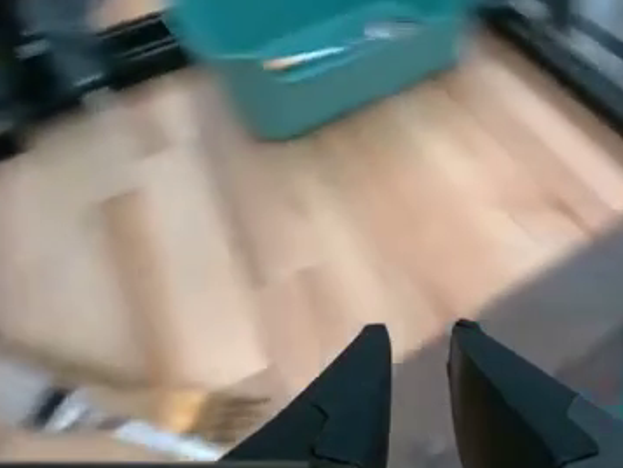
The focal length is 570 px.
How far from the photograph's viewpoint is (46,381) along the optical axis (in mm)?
312

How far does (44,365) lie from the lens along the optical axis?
0.321 meters

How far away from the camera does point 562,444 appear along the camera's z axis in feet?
0.195

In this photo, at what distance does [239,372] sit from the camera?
29.1cm

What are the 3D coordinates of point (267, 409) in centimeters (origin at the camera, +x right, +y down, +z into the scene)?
(-2.0, 8.4, 27.4)

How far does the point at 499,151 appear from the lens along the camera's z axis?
355mm

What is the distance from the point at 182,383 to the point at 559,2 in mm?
410

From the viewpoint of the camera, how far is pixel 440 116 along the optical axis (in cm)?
38.8

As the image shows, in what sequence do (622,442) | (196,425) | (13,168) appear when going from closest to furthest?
1. (622,442)
2. (196,425)
3. (13,168)

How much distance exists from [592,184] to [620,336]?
10.4 centimetres

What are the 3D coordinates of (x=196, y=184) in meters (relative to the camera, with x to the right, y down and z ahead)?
(-0.076, -0.033, 0.394)

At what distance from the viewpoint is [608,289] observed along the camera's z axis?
27.3 cm

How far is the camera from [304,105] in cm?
37.9

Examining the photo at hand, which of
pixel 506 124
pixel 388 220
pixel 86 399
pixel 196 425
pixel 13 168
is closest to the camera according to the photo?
pixel 196 425

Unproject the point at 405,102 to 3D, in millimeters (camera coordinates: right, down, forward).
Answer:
(69, -95, 406)

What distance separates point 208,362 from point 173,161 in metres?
0.170

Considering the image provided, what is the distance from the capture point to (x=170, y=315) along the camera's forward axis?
1.067 ft

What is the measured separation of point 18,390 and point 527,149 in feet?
1.064

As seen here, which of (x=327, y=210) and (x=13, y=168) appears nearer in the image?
(x=327, y=210)

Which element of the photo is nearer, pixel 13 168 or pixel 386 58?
pixel 386 58

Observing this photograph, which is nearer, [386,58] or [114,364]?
[114,364]

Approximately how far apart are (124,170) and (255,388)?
0.691ft

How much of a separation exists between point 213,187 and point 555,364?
0.792 feet
